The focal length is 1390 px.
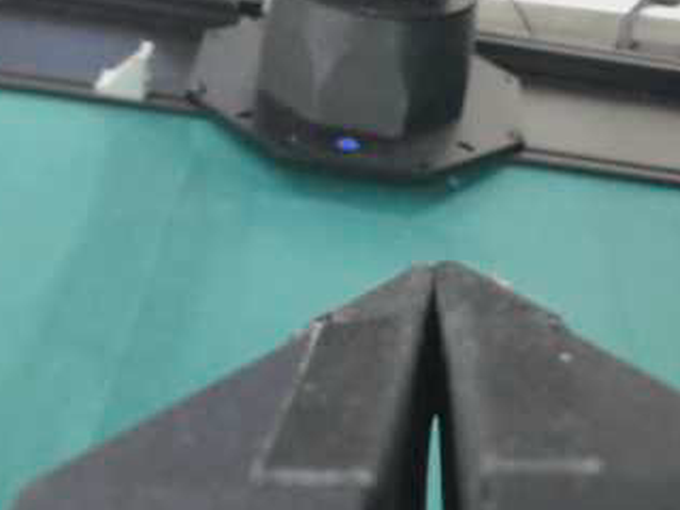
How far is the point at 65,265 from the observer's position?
0.673 metres

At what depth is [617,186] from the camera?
32.76 inches

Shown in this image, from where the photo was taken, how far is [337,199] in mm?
765

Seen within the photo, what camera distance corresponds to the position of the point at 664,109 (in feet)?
3.087

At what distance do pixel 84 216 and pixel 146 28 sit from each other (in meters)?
0.251

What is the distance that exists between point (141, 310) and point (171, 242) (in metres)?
0.064

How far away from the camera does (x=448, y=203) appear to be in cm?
78.2

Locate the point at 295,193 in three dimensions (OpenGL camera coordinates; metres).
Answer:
(-0.024, 0.034, -0.765)

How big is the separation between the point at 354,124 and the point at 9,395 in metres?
0.268

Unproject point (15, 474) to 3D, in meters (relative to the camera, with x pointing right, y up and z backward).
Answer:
(-0.125, -0.085, -0.545)

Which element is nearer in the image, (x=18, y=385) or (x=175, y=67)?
(x=18, y=385)

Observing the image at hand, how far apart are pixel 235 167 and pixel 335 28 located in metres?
0.100

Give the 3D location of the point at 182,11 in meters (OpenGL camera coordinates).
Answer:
(-0.106, 0.163, -0.940)

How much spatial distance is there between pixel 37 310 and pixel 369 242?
182 mm

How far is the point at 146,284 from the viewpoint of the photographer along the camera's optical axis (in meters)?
0.669

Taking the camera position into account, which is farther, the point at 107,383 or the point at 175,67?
the point at 175,67

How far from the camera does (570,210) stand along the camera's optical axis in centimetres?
79.6

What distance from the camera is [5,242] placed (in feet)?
2.240

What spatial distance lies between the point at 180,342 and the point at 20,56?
30.7 centimetres

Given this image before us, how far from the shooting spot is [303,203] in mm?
757
